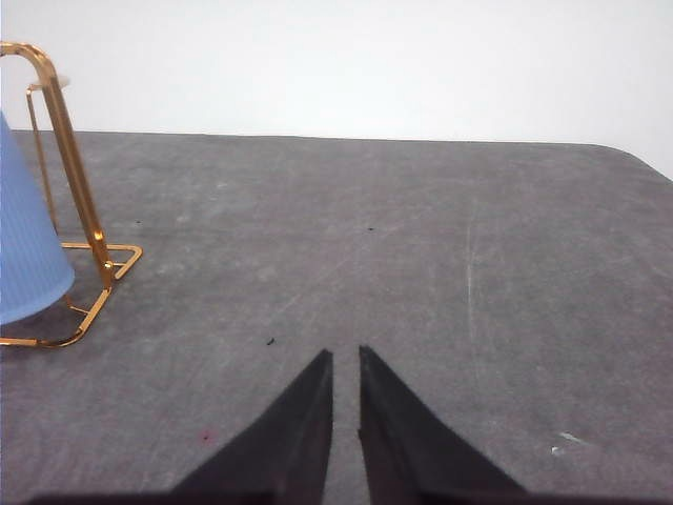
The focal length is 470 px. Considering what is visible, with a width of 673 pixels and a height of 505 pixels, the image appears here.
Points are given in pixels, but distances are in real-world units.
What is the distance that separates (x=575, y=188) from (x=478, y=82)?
0.678 feet

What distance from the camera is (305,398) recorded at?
9.6 cm

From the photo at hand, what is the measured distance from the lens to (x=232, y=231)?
0.44 meters

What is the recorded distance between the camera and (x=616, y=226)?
466 millimetres

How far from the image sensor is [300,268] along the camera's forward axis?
0.39 m

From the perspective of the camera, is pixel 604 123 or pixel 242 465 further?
pixel 604 123

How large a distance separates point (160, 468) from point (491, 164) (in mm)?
517

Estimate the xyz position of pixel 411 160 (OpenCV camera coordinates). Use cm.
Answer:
(8.6, -11.8, 61.8)

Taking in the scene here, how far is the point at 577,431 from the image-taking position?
10.09 inches

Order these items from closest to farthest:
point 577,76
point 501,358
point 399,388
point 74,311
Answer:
point 399,388, point 501,358, point 74,311, point 577,76

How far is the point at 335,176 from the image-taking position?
0.57 metres

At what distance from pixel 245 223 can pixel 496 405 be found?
0.28 metres

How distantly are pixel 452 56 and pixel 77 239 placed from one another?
50.1 cm

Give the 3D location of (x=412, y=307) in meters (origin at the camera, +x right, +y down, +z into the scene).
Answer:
(0.049, 0.041, 0.347)

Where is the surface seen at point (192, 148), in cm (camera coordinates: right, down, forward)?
(-20.5, -13.7, 63.9)

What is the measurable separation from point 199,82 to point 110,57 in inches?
4.69

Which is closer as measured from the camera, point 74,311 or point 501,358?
point 501,358

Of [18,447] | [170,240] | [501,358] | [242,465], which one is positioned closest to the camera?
[242,465]

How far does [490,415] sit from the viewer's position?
26.5cm

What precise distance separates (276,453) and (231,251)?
13.65 inches

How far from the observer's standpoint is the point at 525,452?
0.802ft

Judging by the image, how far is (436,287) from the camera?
371mm

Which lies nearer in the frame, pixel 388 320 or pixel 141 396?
pixel 141 396
